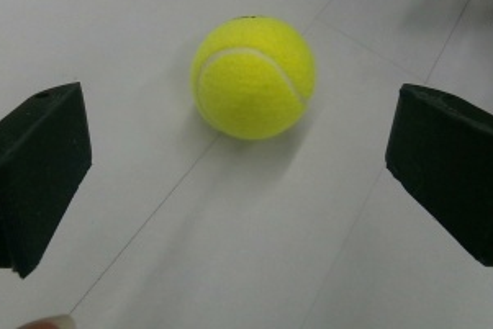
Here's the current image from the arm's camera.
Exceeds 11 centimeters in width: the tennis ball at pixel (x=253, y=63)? no
